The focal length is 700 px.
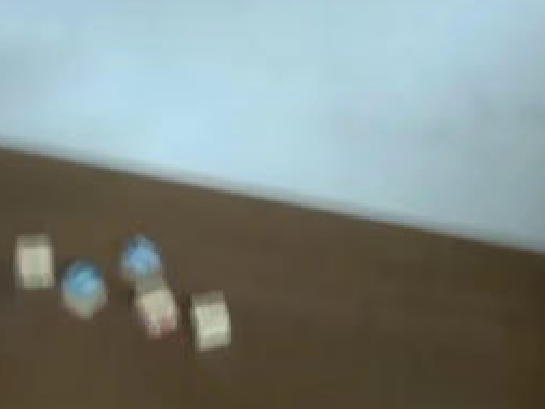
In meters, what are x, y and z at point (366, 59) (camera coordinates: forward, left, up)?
(0.657, -0.086, 0.135)

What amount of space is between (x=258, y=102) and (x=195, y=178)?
144mm

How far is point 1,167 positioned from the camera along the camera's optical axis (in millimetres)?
786

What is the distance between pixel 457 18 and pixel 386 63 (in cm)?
7.6

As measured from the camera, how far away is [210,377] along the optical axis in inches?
25.83

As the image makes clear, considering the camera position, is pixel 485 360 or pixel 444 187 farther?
pixel 444 187

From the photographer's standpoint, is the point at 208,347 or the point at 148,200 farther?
the point at 148,200

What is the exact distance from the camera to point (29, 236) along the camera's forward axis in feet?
2.396

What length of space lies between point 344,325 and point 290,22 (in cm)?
30.2

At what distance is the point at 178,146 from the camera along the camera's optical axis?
0.776 meters

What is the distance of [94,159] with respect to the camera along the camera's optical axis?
81.1 centimetres

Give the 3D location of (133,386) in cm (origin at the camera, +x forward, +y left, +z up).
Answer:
(63.7, 12.8, -16.6)

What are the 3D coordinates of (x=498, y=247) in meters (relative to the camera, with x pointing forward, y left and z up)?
(0.815, -0.255, -0.049)

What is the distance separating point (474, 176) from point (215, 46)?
0.303 m

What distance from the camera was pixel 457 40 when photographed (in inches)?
24.74

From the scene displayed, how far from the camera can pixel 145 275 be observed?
69.4 cm

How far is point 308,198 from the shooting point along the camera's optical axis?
812 mm

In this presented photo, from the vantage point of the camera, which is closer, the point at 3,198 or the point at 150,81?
the point at 150,81

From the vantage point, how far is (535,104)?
0.672m

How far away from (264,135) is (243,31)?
13.1 centimetres

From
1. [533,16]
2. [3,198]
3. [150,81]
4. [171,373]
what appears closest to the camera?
[533,16]

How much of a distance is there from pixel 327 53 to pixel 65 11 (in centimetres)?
25.4

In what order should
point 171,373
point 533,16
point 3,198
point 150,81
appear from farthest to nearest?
point 3,198
point 150,81
point 171,373
point 533,16
